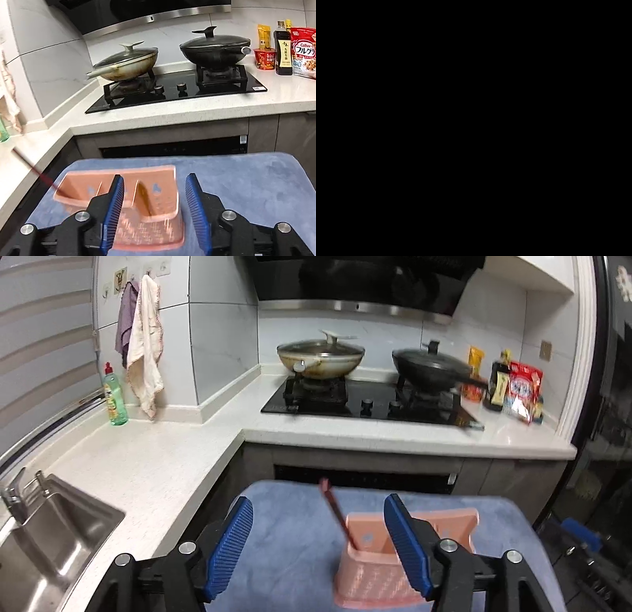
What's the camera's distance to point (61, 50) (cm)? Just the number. 86.5
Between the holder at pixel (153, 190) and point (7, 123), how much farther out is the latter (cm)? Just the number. 49.6
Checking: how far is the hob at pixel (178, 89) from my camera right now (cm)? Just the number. 74.2
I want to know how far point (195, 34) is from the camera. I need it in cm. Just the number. 100.3
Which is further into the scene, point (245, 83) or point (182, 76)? point (182, 76)
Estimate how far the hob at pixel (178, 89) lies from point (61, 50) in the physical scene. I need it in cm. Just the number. 66.5
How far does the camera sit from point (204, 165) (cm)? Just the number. 46.3
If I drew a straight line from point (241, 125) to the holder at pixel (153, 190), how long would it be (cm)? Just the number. 45.5
